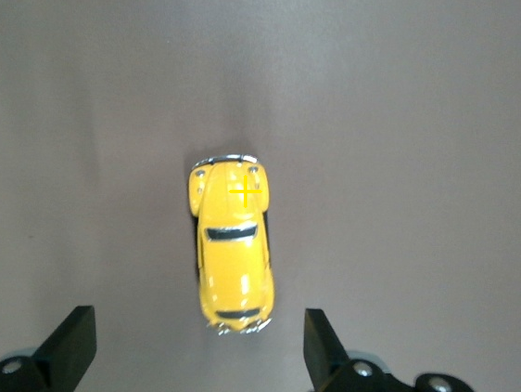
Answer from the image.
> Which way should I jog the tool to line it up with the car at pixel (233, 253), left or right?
Right.
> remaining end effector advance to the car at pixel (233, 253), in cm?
3.7cm.
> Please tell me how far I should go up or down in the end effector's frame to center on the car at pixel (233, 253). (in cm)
1.8cm up.
